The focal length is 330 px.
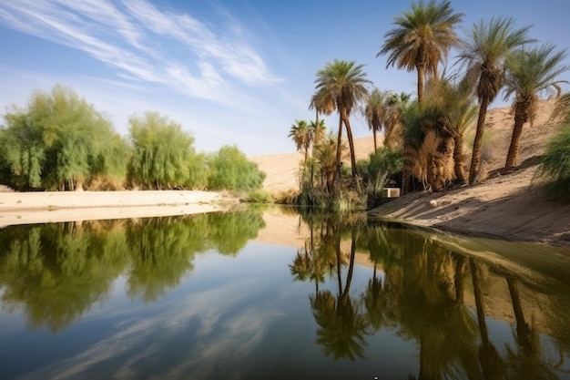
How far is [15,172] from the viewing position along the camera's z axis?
3181 cm

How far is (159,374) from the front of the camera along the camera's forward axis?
3.44m

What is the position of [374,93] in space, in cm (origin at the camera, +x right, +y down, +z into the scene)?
(987, -1062, 3631)

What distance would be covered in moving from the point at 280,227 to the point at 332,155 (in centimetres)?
1887

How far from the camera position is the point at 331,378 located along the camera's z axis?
341 centimetres

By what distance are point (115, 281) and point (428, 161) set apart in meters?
21.9

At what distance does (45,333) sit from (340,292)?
4768 millimetres

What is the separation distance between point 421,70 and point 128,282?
25785mm

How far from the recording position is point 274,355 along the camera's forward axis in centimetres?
388

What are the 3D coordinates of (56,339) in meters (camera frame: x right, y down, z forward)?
(-2.92, 1.91, 4.23)

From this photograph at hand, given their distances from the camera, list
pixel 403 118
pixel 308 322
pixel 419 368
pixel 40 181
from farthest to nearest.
1. pixel 40 181
2. pixel 403 118
3. pixel 308 322
4. pixel 419 368

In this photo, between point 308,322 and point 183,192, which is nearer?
point 308,322

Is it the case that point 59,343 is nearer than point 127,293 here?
Yes

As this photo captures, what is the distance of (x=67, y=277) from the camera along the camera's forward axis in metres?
7.24

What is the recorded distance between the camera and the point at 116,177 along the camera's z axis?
37969 mm

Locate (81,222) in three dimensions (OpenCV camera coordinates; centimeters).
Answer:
(-1190, 192, 1930)

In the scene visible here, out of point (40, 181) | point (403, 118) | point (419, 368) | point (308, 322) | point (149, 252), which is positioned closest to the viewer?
point (419, 368)

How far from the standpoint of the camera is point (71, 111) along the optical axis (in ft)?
109

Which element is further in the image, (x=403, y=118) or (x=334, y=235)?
(x=403, y=118)

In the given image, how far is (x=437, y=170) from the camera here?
76.9 feet

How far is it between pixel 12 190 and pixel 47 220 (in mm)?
17798

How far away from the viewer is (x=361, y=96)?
31.1m

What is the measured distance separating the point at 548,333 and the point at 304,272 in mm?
4932
